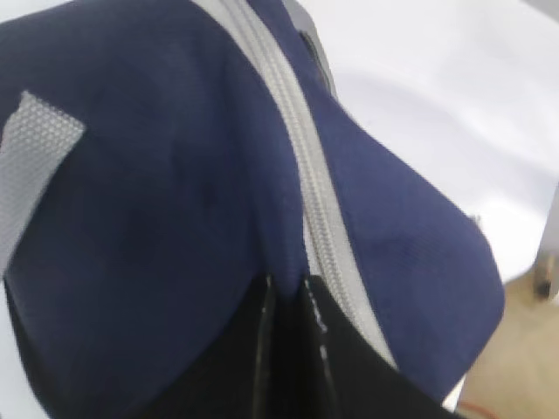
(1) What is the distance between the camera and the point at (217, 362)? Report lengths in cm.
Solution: 7.6 centimetres
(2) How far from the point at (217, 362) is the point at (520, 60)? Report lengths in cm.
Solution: 57.8 centimetres
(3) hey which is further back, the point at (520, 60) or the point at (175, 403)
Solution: the point at (520, 60)
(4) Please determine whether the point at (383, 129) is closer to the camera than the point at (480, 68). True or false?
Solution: true
